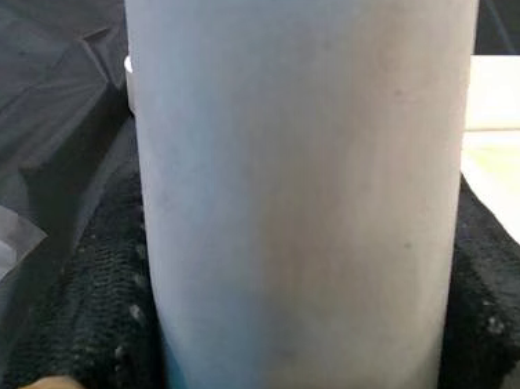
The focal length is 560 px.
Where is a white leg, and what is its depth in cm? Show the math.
Position in the image: (300, 145)
Opposite edges: (142, 172), (458, 172)
Size in the image = 458 - 142 = 316 px
True size ~ 3.2 cm
Depth = focal length * true size / size in the image = 560 * 3.2 / 316 = 5.7 cm
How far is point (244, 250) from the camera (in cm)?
5.3
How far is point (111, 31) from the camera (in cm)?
43.6
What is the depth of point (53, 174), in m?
0.282
